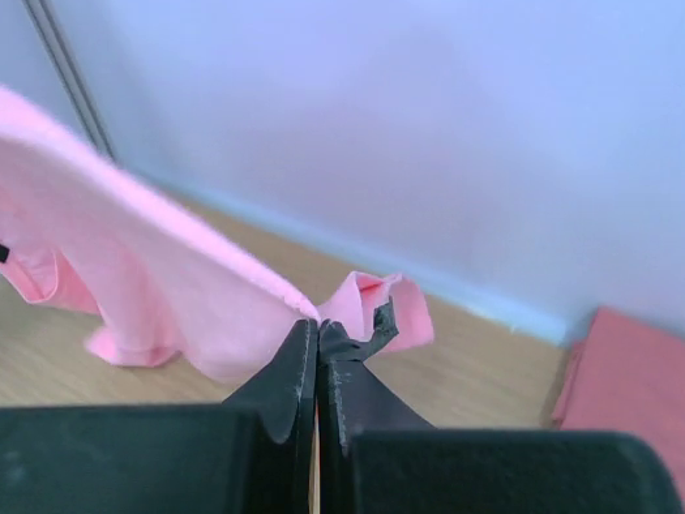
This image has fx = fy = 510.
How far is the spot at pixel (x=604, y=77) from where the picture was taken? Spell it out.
Four hundred eighty-two millimetres.
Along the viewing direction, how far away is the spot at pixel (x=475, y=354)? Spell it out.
Six hundred ninety-two millimetres.
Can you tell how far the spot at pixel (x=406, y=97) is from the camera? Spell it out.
Six hundred millimetres.
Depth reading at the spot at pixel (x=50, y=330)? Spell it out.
Seven hundred thirty-nine millimetres.
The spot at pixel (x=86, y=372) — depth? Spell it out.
Six hundred ninety-one millimetres.
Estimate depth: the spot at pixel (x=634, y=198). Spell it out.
Five hundred forty-seven millimetres.
